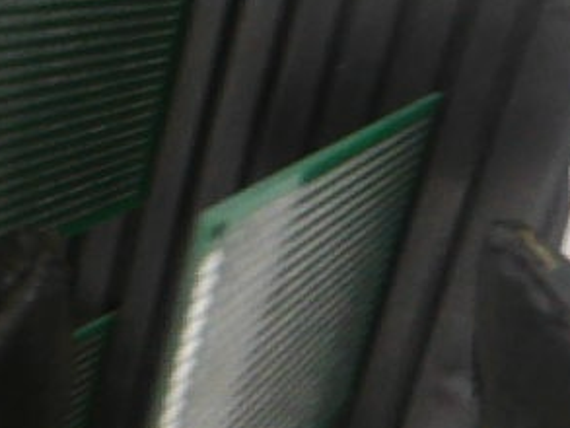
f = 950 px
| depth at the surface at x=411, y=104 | 164 mm |
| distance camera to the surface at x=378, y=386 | 182 mm |
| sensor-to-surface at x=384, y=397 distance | 182 mm |
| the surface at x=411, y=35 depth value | 161 mm |
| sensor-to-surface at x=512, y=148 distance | 163 mm |
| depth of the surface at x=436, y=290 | 175 mm |
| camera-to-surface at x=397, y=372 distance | 180 mm |
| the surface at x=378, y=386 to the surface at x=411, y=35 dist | 65 mm |
